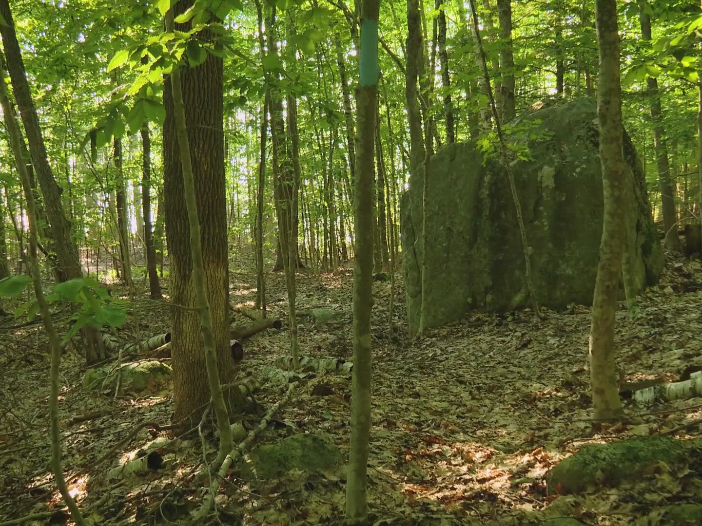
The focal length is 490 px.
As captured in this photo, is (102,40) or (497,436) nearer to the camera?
(497,436)

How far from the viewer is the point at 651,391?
4510 millimetres

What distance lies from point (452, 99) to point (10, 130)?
38.3ft

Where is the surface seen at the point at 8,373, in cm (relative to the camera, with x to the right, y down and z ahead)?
(-595, 192, 829)

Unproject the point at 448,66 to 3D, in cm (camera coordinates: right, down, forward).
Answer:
(233, -469, 1163)

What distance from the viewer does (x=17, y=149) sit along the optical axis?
2.47m

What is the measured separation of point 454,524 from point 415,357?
4.90 m

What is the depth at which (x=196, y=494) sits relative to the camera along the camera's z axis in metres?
3.39

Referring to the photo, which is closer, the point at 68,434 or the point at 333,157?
the point at 68,434

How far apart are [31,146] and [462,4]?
12.3m

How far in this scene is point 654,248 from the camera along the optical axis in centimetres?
885

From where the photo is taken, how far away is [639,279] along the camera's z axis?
844 cm

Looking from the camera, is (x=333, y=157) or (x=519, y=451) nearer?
(x=519, y=451)

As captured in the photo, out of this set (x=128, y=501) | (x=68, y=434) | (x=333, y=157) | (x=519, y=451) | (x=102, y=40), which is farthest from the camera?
(x=333, y=157)

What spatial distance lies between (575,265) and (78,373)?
335 inches

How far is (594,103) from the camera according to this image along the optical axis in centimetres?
951

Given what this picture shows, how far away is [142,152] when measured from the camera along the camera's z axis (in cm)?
1312

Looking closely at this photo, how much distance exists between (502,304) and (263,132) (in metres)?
5.31

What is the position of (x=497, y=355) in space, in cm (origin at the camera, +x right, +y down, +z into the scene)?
(216, 137, 720)

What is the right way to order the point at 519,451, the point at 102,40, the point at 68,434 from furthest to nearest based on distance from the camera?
the point at 102,40 → the point at 68,434 → the point at 519,451

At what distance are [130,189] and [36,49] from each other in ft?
55.7

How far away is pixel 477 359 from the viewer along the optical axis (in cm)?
719

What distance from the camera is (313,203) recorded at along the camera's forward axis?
20472mm
